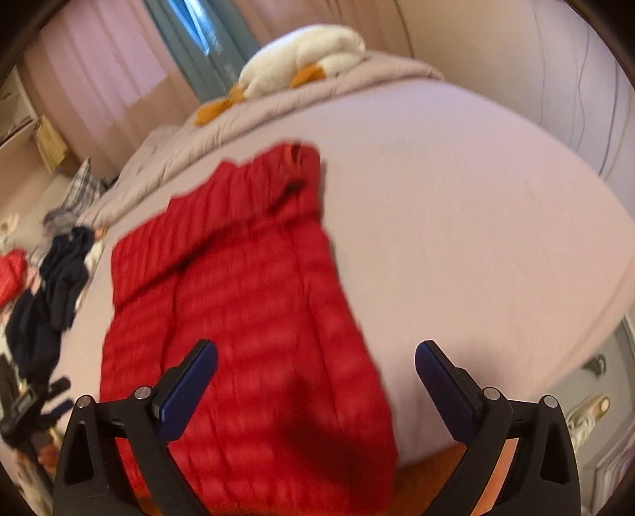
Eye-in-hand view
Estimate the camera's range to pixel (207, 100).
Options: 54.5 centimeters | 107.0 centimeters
107.0 centimeters
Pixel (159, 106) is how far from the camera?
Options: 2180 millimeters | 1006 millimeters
1006 millimeters
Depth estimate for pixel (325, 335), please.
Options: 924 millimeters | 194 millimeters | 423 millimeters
194 millimeters
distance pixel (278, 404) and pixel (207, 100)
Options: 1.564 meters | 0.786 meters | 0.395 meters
1.564 meters
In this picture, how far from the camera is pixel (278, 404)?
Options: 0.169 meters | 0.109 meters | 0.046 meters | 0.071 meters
0.169 meters
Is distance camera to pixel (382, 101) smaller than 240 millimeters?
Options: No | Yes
No
